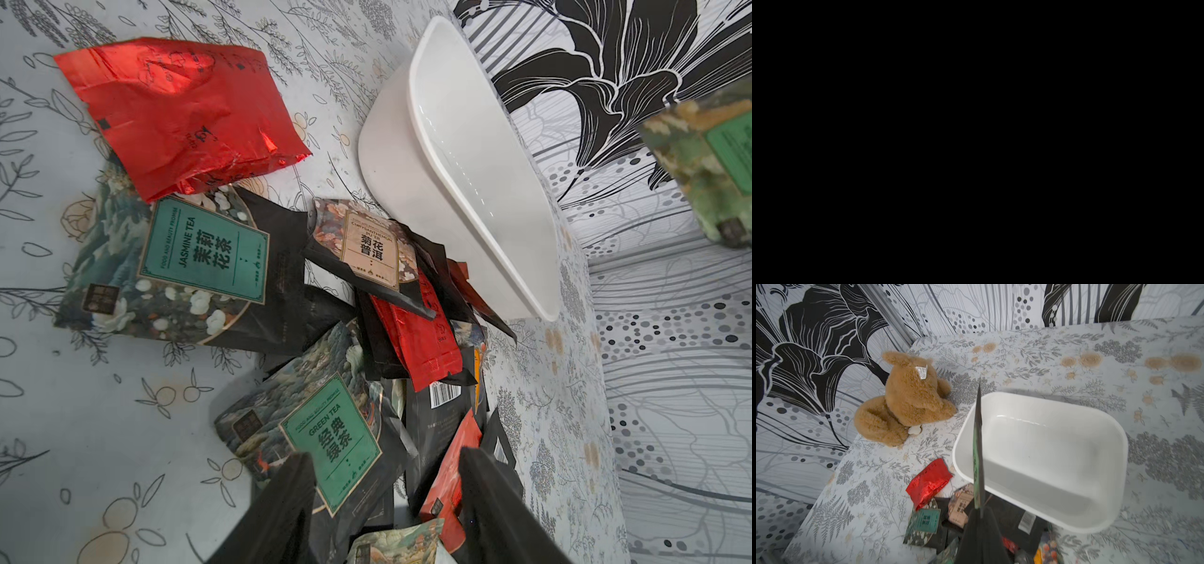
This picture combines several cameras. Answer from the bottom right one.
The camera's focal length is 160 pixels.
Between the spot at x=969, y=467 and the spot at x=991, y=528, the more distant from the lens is the spot at x=969, y=467.
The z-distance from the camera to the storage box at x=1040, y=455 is 0.297 m.
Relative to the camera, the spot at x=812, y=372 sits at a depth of 0.448 m.
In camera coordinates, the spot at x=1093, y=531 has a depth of 0.185 m.
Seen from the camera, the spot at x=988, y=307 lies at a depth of 0.467 m.
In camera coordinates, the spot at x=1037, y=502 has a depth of 0.264 m.
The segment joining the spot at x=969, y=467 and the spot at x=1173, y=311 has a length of 0.516 m.
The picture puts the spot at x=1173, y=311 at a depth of 0.335 m.
